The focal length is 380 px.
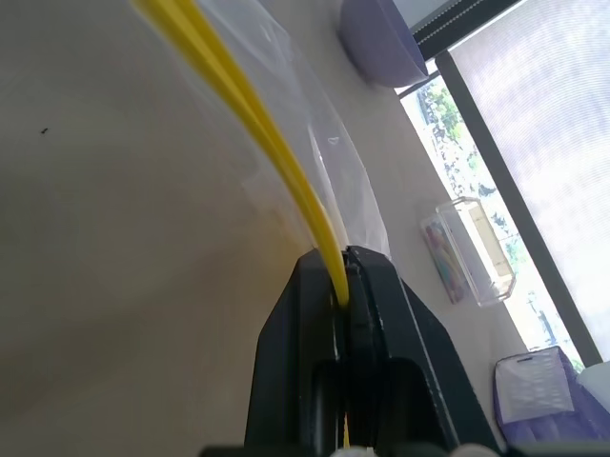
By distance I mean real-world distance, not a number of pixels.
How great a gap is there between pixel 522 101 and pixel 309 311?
2.564 ft

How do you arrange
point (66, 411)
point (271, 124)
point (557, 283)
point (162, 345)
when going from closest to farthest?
point (271, 124), point (66, 411), point (162, 345), point (557, 283)

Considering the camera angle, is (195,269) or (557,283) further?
(557,283)

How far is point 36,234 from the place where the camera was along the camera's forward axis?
0.09 m

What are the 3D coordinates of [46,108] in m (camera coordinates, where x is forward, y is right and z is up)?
(0.108, -0.074, 0.035)

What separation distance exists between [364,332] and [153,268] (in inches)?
2.99

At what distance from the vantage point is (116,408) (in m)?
0.09

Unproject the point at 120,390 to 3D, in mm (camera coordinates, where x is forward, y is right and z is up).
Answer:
(93, -45, -41)

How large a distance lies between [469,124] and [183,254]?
74.0cm

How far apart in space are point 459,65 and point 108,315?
31.42 inches

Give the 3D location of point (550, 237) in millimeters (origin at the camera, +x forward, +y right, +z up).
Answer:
(679, 456, -17)

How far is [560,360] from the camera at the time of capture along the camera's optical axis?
1.147 feet

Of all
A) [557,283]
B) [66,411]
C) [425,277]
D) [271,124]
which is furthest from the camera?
[557,283]

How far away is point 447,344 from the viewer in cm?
6.4

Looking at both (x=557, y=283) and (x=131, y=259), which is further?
(x=557, y=283)

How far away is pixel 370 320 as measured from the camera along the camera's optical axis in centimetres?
6.5

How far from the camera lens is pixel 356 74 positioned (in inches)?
16.76

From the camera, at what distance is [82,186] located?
10.7 cm

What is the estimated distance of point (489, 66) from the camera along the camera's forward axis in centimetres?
69.9

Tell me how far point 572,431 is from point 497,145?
0.55m

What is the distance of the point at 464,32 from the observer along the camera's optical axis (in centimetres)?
68.5

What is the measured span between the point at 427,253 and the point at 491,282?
0.281ft

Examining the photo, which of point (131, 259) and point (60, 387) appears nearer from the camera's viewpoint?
point (60, 387)
